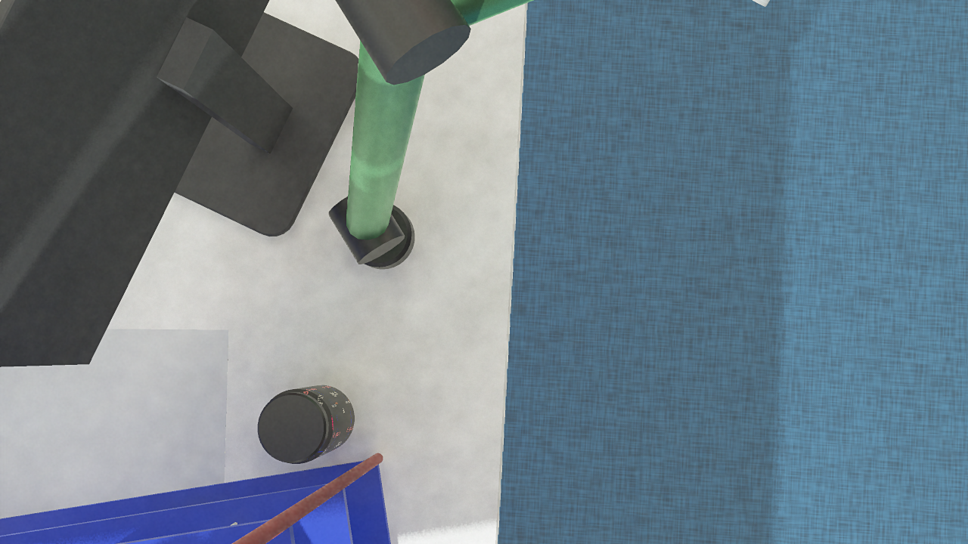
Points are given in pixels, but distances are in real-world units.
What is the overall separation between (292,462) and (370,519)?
0.15 m

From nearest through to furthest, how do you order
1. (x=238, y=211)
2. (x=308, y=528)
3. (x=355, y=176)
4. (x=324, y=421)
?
1. (x=355, y=176)
2. (x=308, y=528)
3. (x=324, y=421)
4. (x=238, y=211)

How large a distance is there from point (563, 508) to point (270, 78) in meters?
0.98

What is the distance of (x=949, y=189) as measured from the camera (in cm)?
177.6

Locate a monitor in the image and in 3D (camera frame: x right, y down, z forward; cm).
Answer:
(132, 140), at (-29.2, -10.9, 84.4)

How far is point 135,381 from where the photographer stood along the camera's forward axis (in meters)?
1.10

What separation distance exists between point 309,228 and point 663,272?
0.86m

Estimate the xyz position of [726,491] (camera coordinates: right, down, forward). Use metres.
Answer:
(0.419, 0.379, 1.756)

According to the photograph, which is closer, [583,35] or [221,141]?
[221,141]

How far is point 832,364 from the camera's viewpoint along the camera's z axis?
5.785 feet

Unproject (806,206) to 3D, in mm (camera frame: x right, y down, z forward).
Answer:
(567, -115, 1787)

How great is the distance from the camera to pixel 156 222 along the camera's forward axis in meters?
0.96

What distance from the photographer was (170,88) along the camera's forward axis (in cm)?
86.6

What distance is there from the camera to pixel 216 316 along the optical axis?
1.10 meters

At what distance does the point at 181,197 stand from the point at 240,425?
256 millimetres

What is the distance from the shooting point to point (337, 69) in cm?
110.1

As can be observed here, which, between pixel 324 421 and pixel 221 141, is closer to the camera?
pixel 324 421

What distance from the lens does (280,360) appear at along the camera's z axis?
1.09 metres
